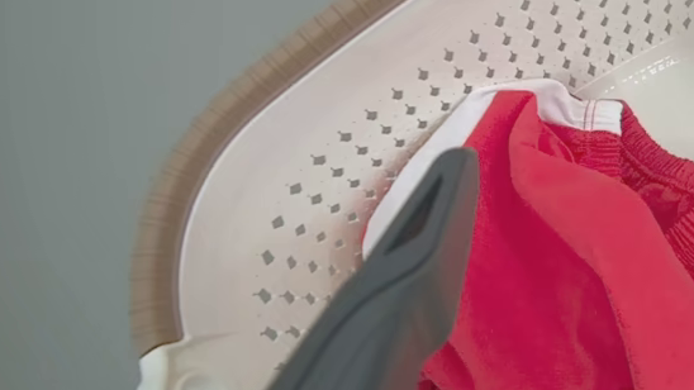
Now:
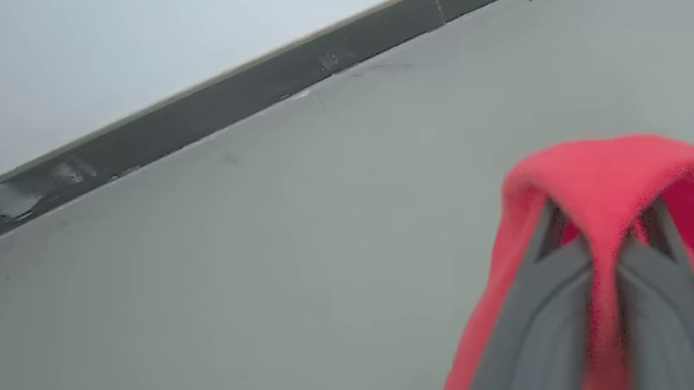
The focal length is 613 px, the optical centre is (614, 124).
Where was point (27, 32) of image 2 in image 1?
out of view
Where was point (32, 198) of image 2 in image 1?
out of view
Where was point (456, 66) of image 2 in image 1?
out of view
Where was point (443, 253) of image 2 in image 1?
out of view
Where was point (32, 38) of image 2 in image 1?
out of view
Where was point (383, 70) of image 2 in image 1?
out of view
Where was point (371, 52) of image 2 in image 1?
out of view
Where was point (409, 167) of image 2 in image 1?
out of view
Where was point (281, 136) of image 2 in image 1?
out of view
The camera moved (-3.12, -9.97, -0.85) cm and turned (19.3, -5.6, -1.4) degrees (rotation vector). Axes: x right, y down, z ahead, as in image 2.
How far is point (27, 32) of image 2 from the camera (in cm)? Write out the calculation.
Match in image 1: out of view, so can't triangulate
Depth by eye ≈ 41.4 cm
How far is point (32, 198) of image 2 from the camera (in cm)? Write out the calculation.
Match in image 1: out of view, so can't triangulate
Depth by eye ≈ 49.0 cm
